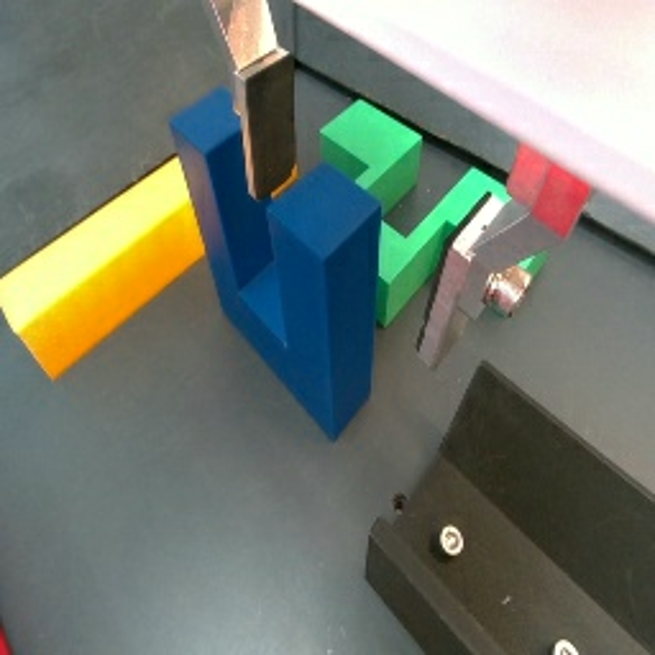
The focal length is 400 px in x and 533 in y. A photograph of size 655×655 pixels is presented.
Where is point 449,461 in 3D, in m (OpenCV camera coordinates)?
(0.063, 0.048, 0.193)

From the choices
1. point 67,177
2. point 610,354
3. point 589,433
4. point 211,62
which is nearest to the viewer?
point 589,433

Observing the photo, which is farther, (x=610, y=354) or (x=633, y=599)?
(x=610, y=354)

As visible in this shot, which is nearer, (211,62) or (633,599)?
(633,599)

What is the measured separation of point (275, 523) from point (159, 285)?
0.473 feet

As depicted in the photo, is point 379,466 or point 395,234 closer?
point 379,466

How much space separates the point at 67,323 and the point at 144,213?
6.6 centimetres

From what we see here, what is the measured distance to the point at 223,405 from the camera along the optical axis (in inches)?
8.77

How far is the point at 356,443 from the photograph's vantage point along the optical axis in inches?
8.18

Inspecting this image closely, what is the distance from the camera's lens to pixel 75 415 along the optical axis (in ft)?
0.737

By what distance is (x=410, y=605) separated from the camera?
14.3 centimetres

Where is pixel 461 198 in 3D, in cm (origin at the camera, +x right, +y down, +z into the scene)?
(8.8, -6.2, 24.9)

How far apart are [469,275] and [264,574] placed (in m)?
0.135

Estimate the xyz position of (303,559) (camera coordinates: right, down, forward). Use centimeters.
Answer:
(-0.8, 7.8, 18.3)

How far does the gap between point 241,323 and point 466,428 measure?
0.129 metres

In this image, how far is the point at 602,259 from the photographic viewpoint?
259 millimetres

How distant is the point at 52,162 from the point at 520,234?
0.315 m

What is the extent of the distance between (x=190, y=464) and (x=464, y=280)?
0.515 ft

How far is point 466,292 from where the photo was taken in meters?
0.113

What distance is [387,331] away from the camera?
0.241 meters

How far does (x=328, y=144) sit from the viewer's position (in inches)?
11.50

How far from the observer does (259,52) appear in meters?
0.123

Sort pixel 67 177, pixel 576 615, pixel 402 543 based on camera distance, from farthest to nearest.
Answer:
pixel 67 177
pixel 576 615
pixel 402 543
